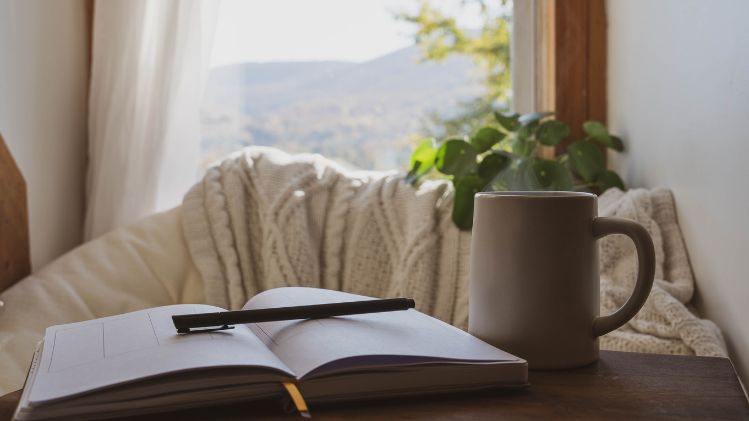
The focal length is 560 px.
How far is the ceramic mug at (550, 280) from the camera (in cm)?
47.6
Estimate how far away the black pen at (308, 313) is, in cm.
46.9
